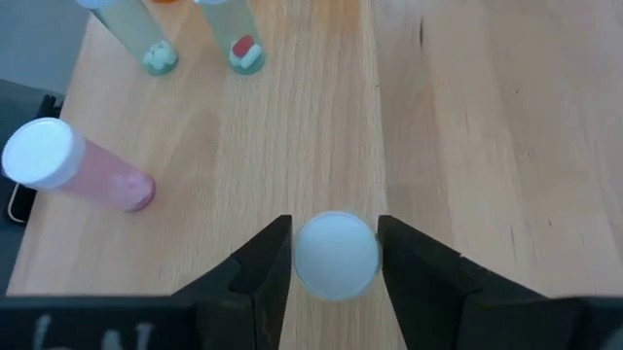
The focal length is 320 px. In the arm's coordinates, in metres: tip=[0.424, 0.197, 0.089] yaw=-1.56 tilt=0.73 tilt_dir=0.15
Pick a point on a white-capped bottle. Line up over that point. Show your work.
White-capped bottle: at (337, 255)
Going straight down, the gripper lands at: (343, 226)
Error right in the image ≈ -0.002 m
Error up in the image ≈ -0.010 m
Image right, in the arm's axes = (cos(yaw), sin(yaw)) = (cos(-1.56), sin(-1.56)) = (0.011, -1.000)
Image up, in the arm's axes = (-sin(yaw), cos(yaw)) = (1.000, 0.011)
Move = error right × image right + error up × image up = -0.002 × (0.011, -1.000) + (-0.010) × (1.000, 0.011) = (-0.010, 0.002) m
Target = tip + move = (0.424, 0.197) + (-0.010, 0.002) = (0.414, 0.199) m
Length of the move = √((-0.010)² + 0.002²) = 0.010 m
Lined up before moving (within 0.02 m)? 0.010 < 0.02, so yes
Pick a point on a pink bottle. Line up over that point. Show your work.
Pink bottle: at (73, 170)
Going straight down, the gripper lands at: (343, 226)
Error right in the image ≈ -0.103 m
Error up in the image ≈ 0.022 m
Image right, in the arm's axes = (cos(yaw), sin(yaw)) = (cos(-1.56), sin(-1.56)) = (0.011, -1.000)
Image up, in the arm's axes = (-sin(yaw), cos(yaw)) = (1.000, 0.011)
Move = error right × image right + error up × image up = -0.103 × (0.011, -1.000) + 0.022 × (1.000, 0.011) = (0.021, 0.103) m
Target = tip + move = (0.424, 0.197) + (0.021, 0.103) = (0.445, 0.300) m
Length of the move = √(0.021² + 0.103²) = 0.105 m
Lined up before moving (within 0.02 m)? 0.105 ≥ 0.02, so no
